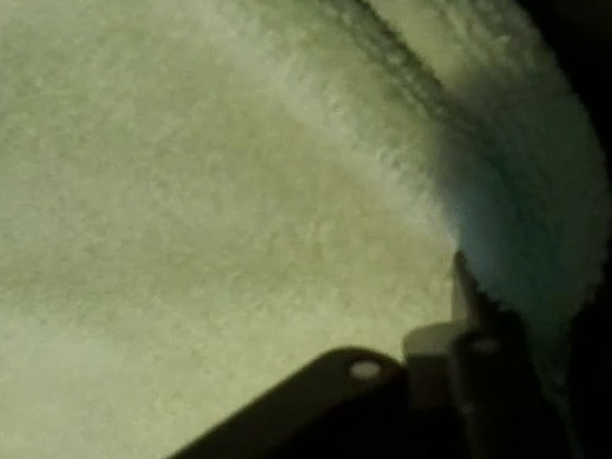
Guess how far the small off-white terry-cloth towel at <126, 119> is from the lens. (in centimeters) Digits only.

20.4

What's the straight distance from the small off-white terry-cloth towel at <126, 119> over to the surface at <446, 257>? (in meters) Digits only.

0.086

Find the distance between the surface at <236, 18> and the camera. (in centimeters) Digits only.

16.7

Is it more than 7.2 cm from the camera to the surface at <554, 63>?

Yes

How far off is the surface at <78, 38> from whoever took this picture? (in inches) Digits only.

8.0

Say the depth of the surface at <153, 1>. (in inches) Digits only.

7.2

